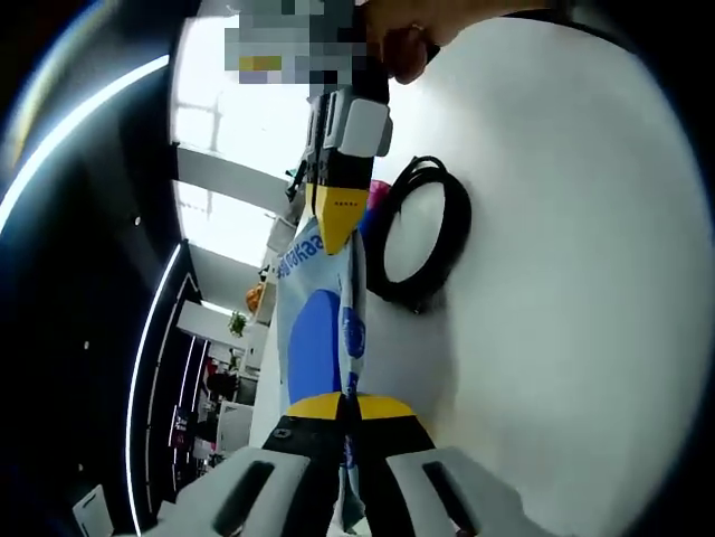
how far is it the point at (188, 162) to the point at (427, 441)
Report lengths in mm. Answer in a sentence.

Measured point to point, the point at (188, 162) and the point at (427, 441) are 3894 mm apart.

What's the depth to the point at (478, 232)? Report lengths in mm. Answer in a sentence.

Seen from the camera, the point at (478, 232) lies at a depth of 136 mm.

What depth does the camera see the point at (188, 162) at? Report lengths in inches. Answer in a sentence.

Seen from the camera, the point at (188, 162) lies at a depth of 98.1 in.

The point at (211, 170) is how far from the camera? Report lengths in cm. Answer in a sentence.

Along the camera's viewing axis, the point at (211, 170) is 265.5 cm out.

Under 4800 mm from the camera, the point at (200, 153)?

Yes.

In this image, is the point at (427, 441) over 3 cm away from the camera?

Yes.

